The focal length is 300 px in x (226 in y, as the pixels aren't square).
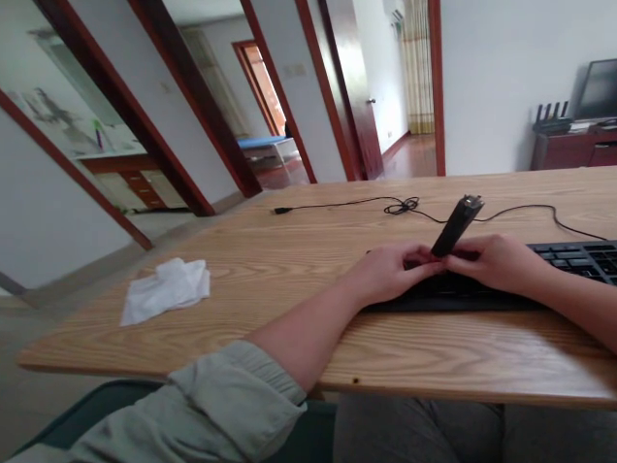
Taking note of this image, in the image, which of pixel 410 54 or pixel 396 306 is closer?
pixel 396 306

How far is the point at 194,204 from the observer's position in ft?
10.18

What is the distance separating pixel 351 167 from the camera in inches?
110.08

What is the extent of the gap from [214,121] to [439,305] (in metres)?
3.38

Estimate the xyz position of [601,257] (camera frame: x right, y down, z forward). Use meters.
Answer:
(0.355, 0.036, 0.283)

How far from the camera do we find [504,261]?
10.17 inches

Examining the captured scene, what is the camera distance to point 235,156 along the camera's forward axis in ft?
10.37

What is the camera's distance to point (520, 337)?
23.1 cm

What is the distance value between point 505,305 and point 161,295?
46.6cm

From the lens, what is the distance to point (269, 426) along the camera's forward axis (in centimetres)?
20.4

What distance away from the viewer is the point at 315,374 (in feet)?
0.83

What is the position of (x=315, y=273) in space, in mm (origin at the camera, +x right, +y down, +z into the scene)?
(12, 81, 450)

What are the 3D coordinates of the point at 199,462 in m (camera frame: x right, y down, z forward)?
(-0.067, 0.190, 0.189)

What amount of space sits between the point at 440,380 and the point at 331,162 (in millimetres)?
2688

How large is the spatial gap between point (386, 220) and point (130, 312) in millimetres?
432

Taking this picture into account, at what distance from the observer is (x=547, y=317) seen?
0.789 feet

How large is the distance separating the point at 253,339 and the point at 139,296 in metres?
0.31

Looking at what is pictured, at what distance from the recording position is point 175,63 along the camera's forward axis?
2.74m

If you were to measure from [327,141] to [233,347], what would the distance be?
8.681ft
